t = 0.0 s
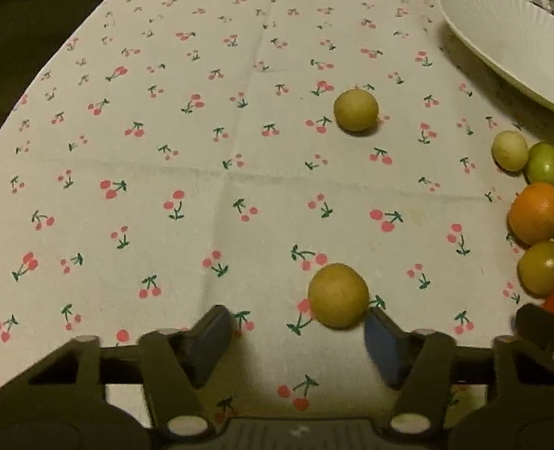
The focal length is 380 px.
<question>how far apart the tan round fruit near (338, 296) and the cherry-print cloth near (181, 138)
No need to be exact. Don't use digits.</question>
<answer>thirteen centimetres</answer>
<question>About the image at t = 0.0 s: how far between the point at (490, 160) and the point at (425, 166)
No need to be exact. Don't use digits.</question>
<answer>five centimetres</answer>
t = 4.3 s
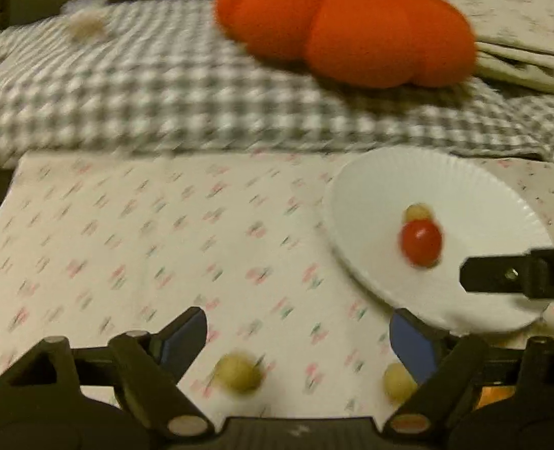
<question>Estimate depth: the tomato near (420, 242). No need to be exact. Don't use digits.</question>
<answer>twenty-nine centimetres</answer>
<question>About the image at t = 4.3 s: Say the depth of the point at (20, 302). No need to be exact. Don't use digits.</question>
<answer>twenty-five centimetres</answer>
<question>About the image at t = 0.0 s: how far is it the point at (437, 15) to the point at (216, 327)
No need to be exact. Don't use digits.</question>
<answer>thirty-six centimetres</answer>
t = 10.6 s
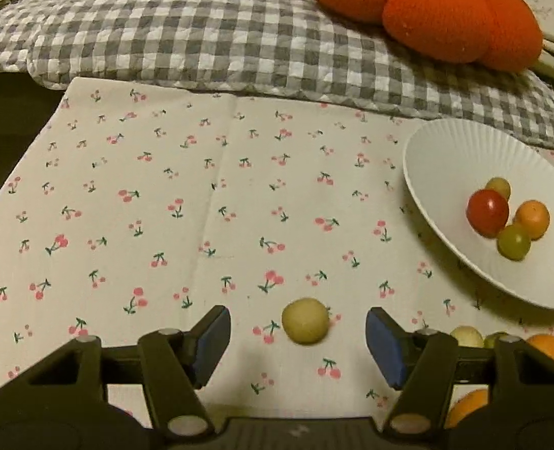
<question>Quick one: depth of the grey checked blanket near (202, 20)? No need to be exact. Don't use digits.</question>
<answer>thirty-six centimetres</answer>
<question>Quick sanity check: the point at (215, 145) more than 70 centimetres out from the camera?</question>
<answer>no</answer>
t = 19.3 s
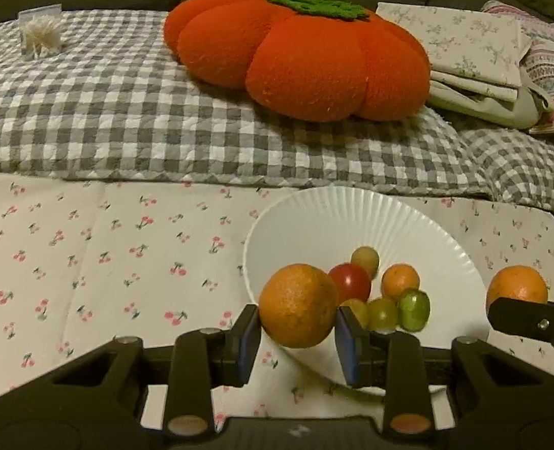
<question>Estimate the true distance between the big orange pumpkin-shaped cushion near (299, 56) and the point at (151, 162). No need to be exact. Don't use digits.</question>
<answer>eighteen centimetres</answer>
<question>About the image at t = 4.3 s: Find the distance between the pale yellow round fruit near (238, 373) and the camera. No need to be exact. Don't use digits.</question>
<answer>twenty-one centimetres</answer>
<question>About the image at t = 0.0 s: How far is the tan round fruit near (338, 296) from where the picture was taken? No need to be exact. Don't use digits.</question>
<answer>fifteen centimetres</answer>
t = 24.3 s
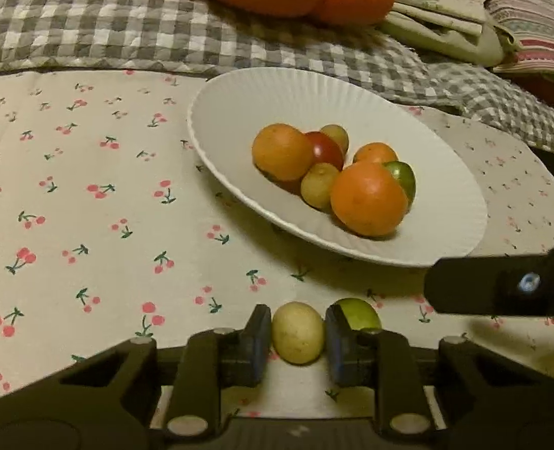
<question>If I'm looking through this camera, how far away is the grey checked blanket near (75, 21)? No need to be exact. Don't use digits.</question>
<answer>twenty-eight centimetres</answer>
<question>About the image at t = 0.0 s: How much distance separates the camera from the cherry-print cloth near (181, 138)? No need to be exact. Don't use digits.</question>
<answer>twenty-two centimetres</answer>
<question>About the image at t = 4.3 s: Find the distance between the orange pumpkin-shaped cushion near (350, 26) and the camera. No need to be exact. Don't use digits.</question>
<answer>thirty-five centimetres</answer>
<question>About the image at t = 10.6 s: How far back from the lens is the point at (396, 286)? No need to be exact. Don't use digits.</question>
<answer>twenty-five centimetres</answer>
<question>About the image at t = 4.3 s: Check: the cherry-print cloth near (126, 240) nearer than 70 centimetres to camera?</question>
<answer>yes</answer>
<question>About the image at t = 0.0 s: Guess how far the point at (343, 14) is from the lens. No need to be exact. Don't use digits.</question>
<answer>thirty centimetres</answer>
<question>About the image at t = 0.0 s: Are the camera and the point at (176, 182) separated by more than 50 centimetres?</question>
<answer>no</answer>
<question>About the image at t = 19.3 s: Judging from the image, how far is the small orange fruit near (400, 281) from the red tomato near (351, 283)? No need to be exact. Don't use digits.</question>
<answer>five centimetres</answer>
